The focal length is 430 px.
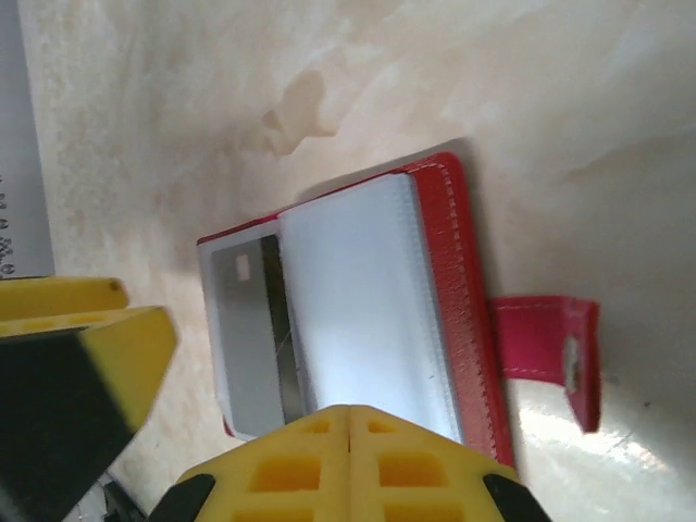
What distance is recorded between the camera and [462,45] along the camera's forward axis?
0.113 m

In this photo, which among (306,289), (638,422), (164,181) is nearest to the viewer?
(638,422)

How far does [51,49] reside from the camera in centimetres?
42.4

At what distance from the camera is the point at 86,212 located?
1.321 feet

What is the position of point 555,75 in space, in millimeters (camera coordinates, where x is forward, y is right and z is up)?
(97, 47, 44)

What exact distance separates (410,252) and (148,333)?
0.286 feet

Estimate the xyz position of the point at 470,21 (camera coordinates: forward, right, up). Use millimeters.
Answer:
(110, 32, 63)

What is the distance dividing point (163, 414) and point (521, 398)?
28.1 cm

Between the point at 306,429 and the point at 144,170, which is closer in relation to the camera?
the point at 306,429

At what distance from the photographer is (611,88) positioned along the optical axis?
0.090 meters

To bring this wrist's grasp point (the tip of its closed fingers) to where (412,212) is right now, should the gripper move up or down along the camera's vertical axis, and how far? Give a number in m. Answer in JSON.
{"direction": "up", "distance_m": 0.050}

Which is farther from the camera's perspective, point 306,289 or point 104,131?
point 104,131

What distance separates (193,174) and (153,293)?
0.352 feet

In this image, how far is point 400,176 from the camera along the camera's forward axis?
0.123 m

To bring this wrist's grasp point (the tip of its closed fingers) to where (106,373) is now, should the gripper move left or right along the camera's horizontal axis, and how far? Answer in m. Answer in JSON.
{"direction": "left", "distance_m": 0.068}

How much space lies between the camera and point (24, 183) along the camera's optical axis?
565 millimetres

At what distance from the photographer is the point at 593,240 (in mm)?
96

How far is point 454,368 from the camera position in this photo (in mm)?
119

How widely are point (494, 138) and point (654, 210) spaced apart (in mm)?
40

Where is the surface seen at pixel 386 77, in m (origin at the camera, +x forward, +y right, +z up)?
(0.132, 0.012, 0.058)

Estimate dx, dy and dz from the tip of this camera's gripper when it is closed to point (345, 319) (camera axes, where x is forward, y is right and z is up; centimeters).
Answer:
(5.1, -0.2, 1.7)

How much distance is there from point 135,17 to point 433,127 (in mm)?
243

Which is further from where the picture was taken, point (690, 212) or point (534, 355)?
point (534, 355)

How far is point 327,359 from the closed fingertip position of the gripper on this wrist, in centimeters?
6.0

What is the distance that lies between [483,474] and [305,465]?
0.094ft

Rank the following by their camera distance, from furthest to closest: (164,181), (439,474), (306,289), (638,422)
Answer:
(164,181) > (306,289) > (638,422) > (439,474)

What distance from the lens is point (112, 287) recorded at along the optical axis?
203mm
